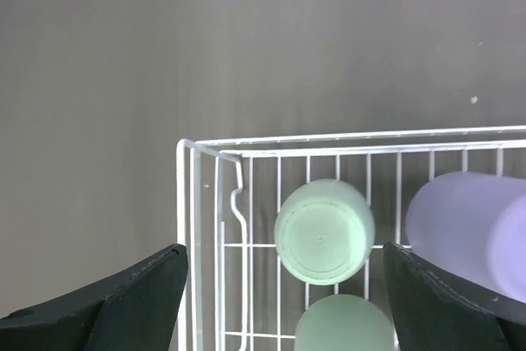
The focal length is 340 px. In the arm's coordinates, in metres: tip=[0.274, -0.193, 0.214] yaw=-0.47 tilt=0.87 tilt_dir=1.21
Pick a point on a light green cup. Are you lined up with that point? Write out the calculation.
Light green cup: at (325, 222)
Spot straight below the gripper: (294, 240)
Offset right in the picture: about 0.018 m
Offset up in the picture: about 0.010 m
Picture right, in the arm's axes = (cos(yaw), sin(yaw)) = (cos(-0.47), sin(-0.47)) = (0.892, -0.453)
Picture up, in the arm's axes = (-sin(yaw), cos(yaw)) = (0.453, 0.892)
Move = offset right * picture right + offset up * picture up = 0.018 * (0.892, -0.453) + 0.010 * (0.453, 0.892) = (0.021, 0.001) m
New position = tip + move = (0.274, -0.193) + (0.021, 0.001) = (0.295, -0.192) m
Distance to move = sqrt(0.021^2 + 0.001^2) = 0.021 m
Lined up (within 0.02 m)? 0.021 >= 0.02, so no
